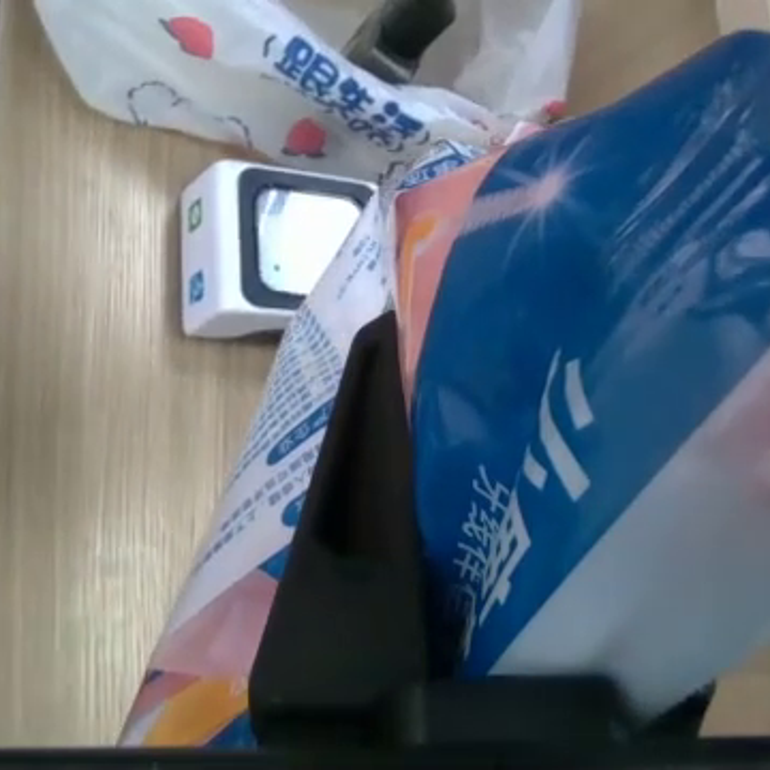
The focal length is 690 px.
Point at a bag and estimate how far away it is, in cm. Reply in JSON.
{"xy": [225, 71], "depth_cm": 38.9}
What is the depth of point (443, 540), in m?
0.076
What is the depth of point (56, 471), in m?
0.358
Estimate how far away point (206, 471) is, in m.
0.401
